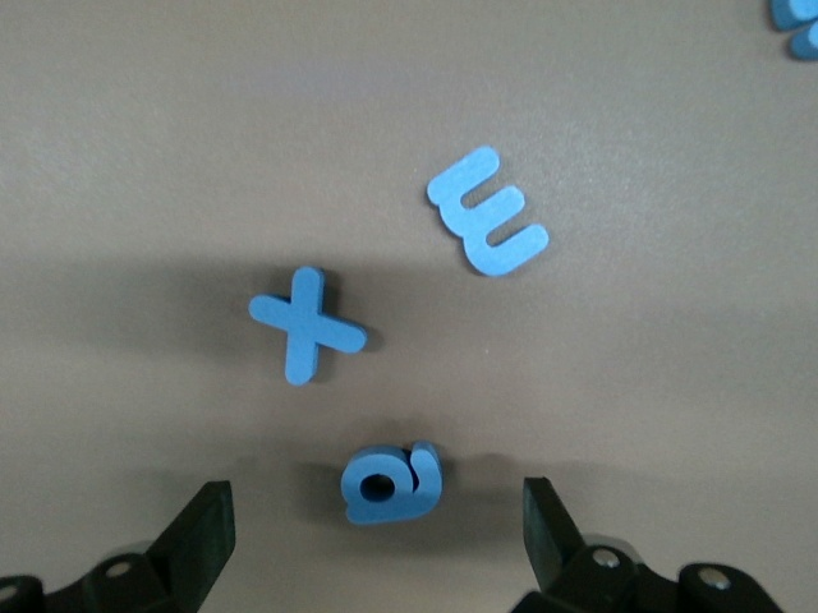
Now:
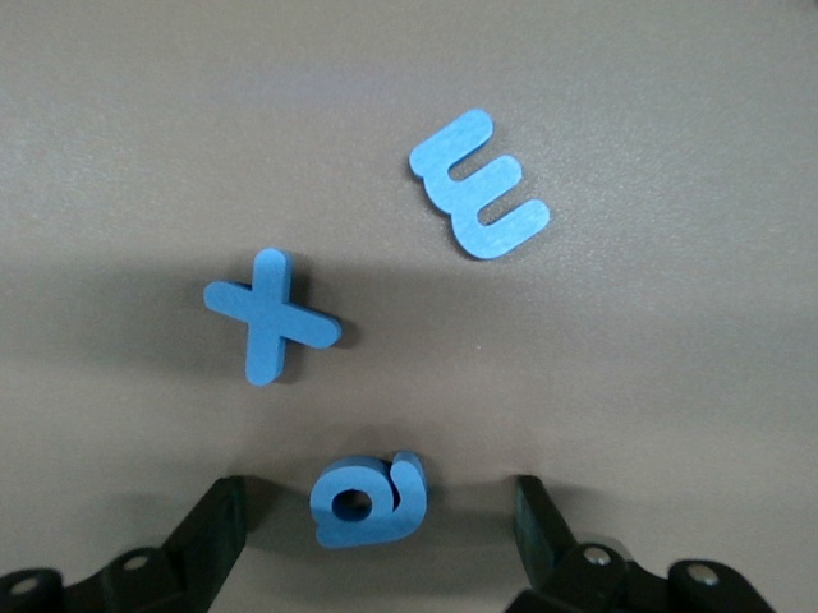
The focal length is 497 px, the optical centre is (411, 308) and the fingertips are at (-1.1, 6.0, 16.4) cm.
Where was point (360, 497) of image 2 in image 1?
[384, 479]
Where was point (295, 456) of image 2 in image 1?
[328, 444]
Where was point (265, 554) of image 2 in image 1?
[301, 527]
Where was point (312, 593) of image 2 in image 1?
[342, 561]
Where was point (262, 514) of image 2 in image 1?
[298, 491]
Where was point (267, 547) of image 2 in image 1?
[303, 520]
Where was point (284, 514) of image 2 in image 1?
[318, 493]
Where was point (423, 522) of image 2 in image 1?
[439, 501]
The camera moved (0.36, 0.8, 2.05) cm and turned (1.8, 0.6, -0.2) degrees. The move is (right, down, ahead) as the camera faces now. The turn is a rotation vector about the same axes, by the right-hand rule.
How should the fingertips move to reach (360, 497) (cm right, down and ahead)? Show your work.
Same point in image 1: (384, 479)
Lens distortion: small
Corrected for the turn = (384, 479) rotated by (-1.8, -0.6, 0.2) degrees = (378, 497)
Shift in x = 378 − 360 = 18 px
Pixels from centre = 378 − 411 = -33 px
Depth = (focal length × move right − pixels from centre × move ahead) / shift = (497 × 0.36 − (-33) × 2.05) / 18 = (178.92 − (-67.65)) / 18 = 246.57 / 18 = 13.7 cm
Right of the camera = (x − centre x) × depth / focal length = (360 − 411) × 13.7 / 497 = -1.4 cm
Down from the camera = (y − centre y) × depth / focal length = (497 − 308) × 13.7 / 497 = 5.2 cm
Offset = (right, down, depth) − fingertips = (-1.4, 5.2, 13.7) − (-1.1, 6.0, 16.4) = (-0.3, -0.8, -2.7) cm
Between the fingers? maybe
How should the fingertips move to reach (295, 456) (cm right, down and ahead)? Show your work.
Same point in image 1: (328, 444)
Lens distortion: small
Corrected for the turn = (328, 444) rotated by (-1.8, -0.6, 0.2) degrees = (321, 461)
Shift in x = 321 − 295 = 26 px
Pixels from centre = 321 − 411 = -90 px
Depth = (focal length × move right − pixels from centre × move ahead) / shift = (497 × 0.36 − (-90) × 2.05) / 26 = (178.92 − (-184.5)) / 26 = 363.42 / 26 = 14.0 cm
Right of the camera = (x − centre x) × depth / focal length = (295 − 411) × 14.0 / 497 = -3.3 cm
Down from the camera = (y − centre y) × depth / focal length = (456 − 308) × 14.0 / 497 = 4.2 cm
Offset = (right, down, depth) − fingertips = (-3.3, 4.2, 14.0) − (-1.1, 6.0, 16.4) = (-2.2, -1.8, -2.4) cm
Between the fingers? no
